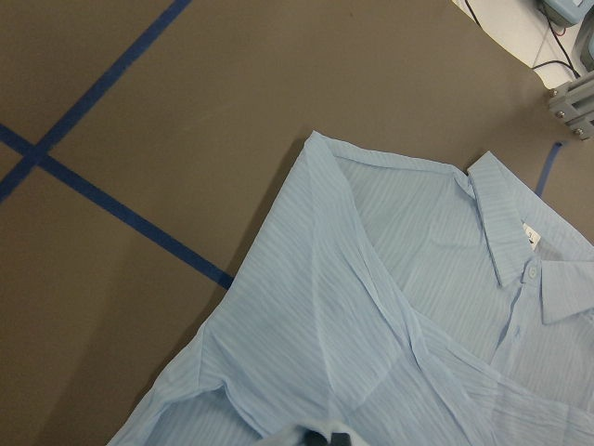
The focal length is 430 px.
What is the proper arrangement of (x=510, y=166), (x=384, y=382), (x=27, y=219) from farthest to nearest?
(x=510, y=166), (x=384, y=382), (x=27, y=219)

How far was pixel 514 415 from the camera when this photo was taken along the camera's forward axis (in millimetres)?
390

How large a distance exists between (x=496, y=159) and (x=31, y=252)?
1.381ft

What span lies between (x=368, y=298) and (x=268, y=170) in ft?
0.44

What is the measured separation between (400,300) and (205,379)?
0.17m

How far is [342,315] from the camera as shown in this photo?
0.34 m

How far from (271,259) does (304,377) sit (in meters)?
0.09

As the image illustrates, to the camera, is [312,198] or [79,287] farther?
[312,198]

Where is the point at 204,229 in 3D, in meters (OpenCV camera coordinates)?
(-0.068, 0.003, 0.318)

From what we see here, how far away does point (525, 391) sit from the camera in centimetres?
40.1

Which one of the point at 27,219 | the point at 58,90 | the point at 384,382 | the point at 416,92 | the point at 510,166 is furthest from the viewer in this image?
the point at 510,166

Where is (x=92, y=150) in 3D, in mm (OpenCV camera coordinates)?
(-142, -52, 299)

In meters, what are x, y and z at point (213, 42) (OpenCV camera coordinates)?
(-0.068, -0.150, 0.354)

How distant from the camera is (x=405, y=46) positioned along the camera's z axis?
435 mm

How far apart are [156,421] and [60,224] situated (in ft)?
0.47

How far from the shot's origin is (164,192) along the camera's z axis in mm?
312

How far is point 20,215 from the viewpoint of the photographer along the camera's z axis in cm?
27.4

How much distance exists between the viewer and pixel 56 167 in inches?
11.35

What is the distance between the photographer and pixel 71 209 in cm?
28.6

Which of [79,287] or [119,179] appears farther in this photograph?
[119,179]

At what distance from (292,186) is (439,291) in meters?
0.16

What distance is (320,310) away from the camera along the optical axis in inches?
13.35

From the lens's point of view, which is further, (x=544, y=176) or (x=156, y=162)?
(x=544, y=176)
